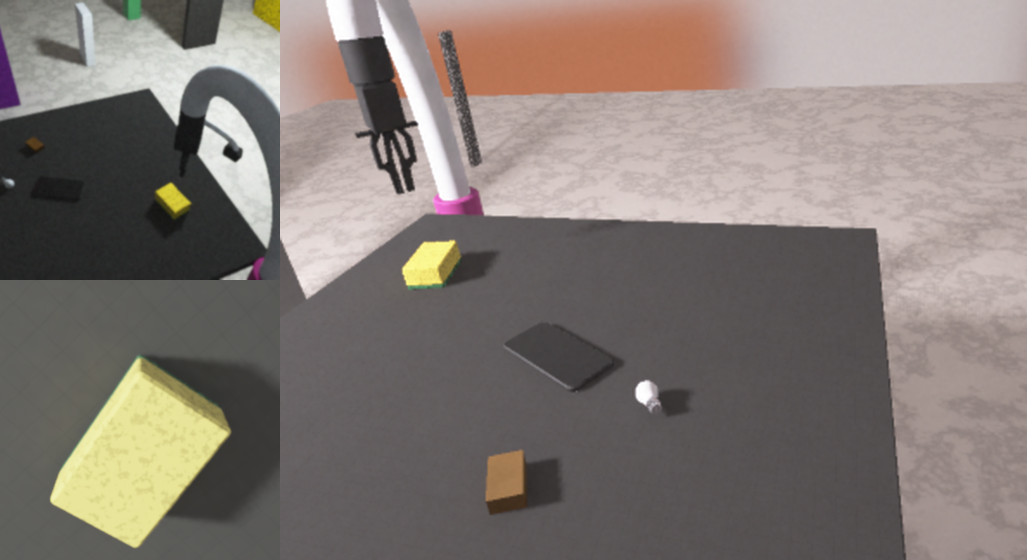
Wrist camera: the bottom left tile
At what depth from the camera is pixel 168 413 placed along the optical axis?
231 mm

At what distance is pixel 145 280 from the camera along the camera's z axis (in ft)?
0.797

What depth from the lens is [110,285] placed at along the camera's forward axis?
0.801 ft

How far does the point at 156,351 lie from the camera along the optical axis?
0.843ft

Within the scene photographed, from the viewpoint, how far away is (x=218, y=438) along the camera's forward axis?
23.6cm

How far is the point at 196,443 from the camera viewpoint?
0.777 feet
